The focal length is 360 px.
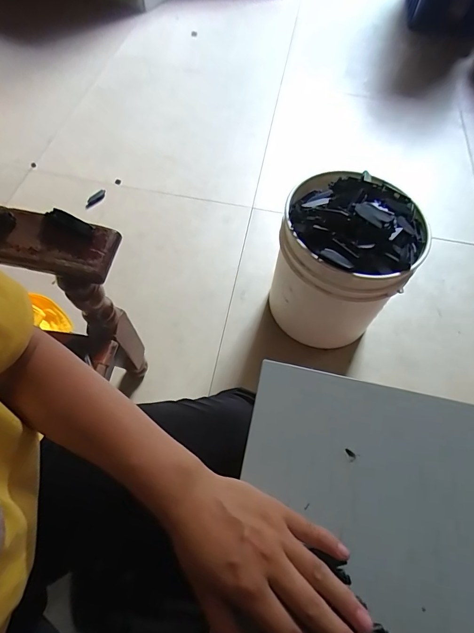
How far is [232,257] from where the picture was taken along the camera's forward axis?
3.681 ft

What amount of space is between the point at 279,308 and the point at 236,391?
51.6 cm

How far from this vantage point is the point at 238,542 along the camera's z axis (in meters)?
0.25

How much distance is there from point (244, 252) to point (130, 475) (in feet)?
3.32

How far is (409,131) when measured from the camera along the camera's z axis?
170.2 centimetres

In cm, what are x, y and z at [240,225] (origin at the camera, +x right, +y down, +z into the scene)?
(1.0, -28.8, 115.3)

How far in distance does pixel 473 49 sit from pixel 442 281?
140.0 cm

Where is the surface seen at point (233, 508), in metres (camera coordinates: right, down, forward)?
(-0.002, 0.143, 0.272)

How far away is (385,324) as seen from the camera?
3.292ft

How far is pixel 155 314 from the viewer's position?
97.9 cm

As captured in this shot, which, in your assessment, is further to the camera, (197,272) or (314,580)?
(197,272)

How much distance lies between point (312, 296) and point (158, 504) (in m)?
0.62

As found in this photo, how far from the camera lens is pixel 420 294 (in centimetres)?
103.9

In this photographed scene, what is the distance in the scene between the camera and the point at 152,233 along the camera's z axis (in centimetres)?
121.5

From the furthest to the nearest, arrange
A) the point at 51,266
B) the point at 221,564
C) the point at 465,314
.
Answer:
the point at 465,314 → the point at 51,266 → the point at 221,564

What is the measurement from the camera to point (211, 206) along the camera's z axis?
1254 mm

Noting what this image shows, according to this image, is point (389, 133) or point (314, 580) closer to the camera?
point (314, 580)

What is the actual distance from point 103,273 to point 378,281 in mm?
493

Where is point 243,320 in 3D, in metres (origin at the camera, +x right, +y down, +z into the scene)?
(0.019, 0.010, 1.023)

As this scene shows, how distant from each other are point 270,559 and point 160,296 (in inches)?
32.74

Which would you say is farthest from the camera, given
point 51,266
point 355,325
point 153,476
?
point 355,325

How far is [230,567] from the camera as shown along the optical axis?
0.794 ft
